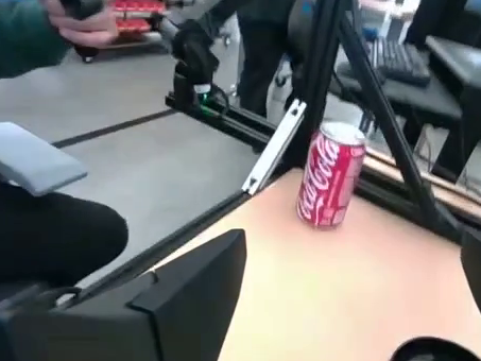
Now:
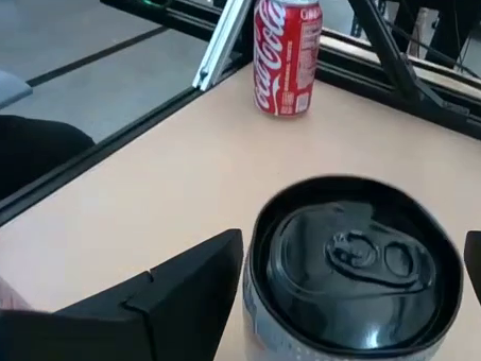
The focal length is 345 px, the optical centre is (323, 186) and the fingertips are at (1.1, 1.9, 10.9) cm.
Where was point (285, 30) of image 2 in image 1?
[336, 162]
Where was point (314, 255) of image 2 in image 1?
out of view
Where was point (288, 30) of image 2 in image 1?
[339, 162]
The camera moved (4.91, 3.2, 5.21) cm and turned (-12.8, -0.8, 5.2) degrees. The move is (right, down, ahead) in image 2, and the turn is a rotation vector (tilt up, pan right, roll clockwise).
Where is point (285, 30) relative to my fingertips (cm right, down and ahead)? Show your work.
In image 1: (336, 162)
Lens distortion: small
With the camera's turn undone = (336, 162) rotated by (12.8, 0.8, -5.2) degrees = (336, 81)
Disparity in x = 336 - 285 = 51 px
Pixels from centre = 336 - 323 = 13 px
Depth = (focal length * move right - pixels from centre * move ahead) / disparity = (345 * 4.91 - 13 * 5.21) / 51 = (1693.95 - 67.73) / 51 = 1626.22 / 51 = 31.9 cm
Right of the camera = (x - centre x) * depth / focal length = (285 - 323) * 31.9 / 345 = -3.5 cm
Down from the camera = (y - centre y) * depth / focal length = (30 - 186) * 31.9 / 345 = -14.4 cm
Offset = (right, down, depth) - fingertips = (-3.5, -14.4, 31.9) - (1.1, 1.9, 10.9) = (-4.6, -16.3, 21.0) cm
Between the fingers? no
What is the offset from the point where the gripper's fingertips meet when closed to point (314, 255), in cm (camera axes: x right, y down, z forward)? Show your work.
In image 1: out of view, so can't triangulate
Estimated depth: about 9.4 cm
Right of the camera = (x - centre x) * depth / focal length = (314 - 323) * 9.4 / 345 = -0.2 cm
Down from the camera = (y - centre y) * depth / focal length = (255 - 186) * 9.4 / 345 = 1.9 cm
Offset = (right, down, depth) - fingertips = (-0.2, 1.9, 9.4) - (1.1, 1.9, 10.9) = (-1.3, 0.0, -1.5) cm
Between the fingers? yes
